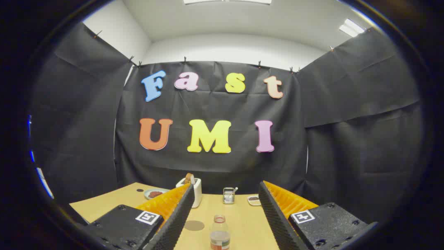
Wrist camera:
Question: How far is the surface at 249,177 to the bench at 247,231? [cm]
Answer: 58.1

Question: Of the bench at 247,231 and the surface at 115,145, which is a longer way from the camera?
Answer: surface at 115,145

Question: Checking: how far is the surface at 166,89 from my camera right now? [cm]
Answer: 121.6

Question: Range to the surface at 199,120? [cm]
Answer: 110.0

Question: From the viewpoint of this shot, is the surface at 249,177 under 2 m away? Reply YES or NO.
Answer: YES

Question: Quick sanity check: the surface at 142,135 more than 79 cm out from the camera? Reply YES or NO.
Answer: YES

